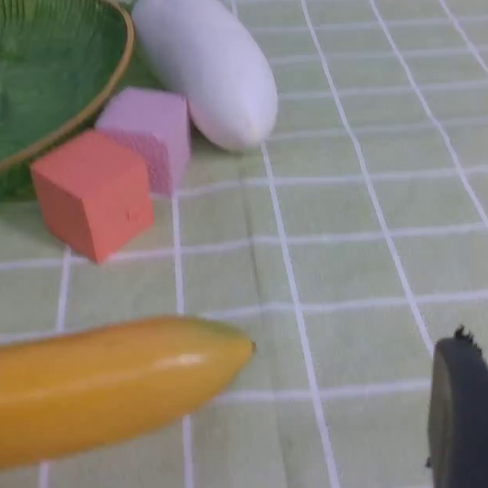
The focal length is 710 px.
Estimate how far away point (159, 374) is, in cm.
25.4
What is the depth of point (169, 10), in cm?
39.7
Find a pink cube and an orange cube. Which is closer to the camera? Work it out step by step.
Pink cube: pixel (144, 116), depth ~ 35.2 cm
Orange cube: pixel (91, 174), depth ~ 32.0 cm
Compare the depths: 32.0 < 35.2
Closer: orange cube
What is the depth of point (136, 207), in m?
0.34
